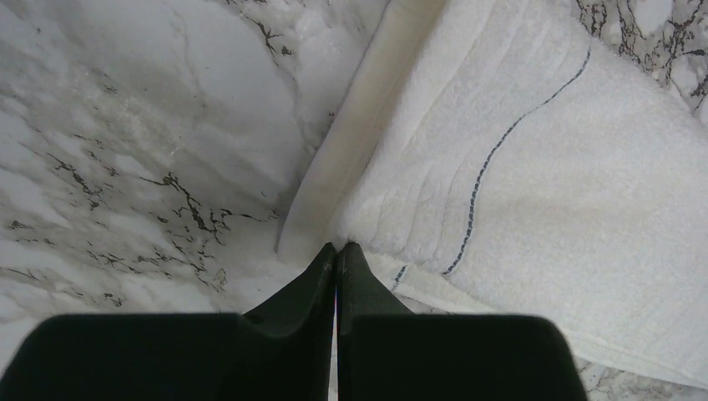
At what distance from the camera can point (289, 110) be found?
141 millimetres

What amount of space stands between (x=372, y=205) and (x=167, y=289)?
0.097 meters

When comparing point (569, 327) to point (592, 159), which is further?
point (569, 327)

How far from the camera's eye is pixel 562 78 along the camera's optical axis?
0.161 metres

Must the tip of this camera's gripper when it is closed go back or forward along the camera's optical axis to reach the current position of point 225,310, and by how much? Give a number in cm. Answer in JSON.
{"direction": "forward", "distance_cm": 1.9}

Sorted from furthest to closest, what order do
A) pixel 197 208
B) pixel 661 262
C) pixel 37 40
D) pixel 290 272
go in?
pixel 661 262, pixel 290 272, pixel 197 208, pixel 37 40

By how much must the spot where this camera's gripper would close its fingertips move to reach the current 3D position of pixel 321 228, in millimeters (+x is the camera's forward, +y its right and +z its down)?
(16, -9, -8)

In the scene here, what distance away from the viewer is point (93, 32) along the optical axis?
0.376 ft

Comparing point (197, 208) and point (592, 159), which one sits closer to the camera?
point (197, 208)

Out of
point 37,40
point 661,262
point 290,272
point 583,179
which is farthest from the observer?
point 661,262

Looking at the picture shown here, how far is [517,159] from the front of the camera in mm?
175

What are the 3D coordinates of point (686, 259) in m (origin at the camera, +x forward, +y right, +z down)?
(0.247, 0.227, 0.037)

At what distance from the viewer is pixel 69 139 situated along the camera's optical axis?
0.124 meters

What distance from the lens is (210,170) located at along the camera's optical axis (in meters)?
0.142

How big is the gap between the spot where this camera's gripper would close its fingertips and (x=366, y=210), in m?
0.024

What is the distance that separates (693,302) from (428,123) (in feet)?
0.895

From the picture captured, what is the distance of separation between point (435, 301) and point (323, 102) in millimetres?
125

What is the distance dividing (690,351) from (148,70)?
42.9cm

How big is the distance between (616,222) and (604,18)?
0.115 m

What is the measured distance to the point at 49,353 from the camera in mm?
31

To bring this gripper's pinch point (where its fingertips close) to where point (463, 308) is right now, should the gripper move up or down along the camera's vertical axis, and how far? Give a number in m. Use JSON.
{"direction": "down", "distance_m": 0.042}

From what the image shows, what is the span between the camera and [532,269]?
0.685ft

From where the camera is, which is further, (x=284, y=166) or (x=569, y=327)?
(x=569, y=327)

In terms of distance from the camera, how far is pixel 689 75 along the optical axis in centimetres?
19.2

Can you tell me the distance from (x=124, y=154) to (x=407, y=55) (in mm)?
113

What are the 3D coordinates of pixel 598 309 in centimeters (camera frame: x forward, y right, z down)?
(24.3, 16.3, 7.1)

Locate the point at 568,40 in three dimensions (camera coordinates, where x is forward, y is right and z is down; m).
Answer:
(0.155, 0.091, -0.071)
